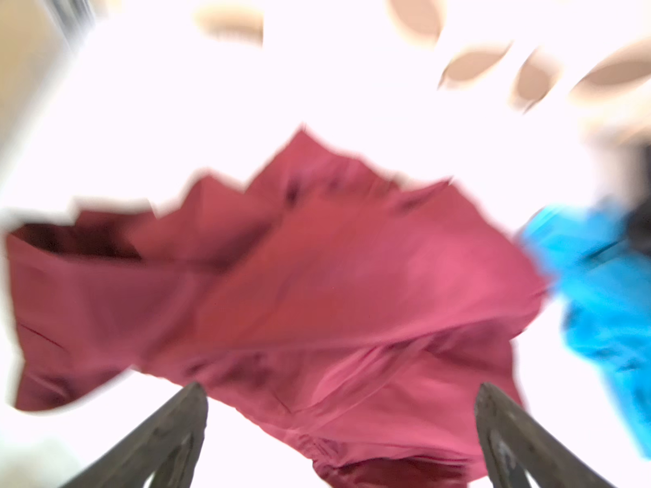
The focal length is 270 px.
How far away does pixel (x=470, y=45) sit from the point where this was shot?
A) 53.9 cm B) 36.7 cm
B)
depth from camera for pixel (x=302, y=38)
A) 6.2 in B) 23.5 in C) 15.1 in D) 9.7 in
C)
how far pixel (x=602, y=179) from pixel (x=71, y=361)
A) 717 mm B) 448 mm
A)
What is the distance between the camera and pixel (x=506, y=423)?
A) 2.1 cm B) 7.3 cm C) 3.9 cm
B)
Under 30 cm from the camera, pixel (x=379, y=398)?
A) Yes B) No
A)
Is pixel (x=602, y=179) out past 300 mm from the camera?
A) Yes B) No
A)
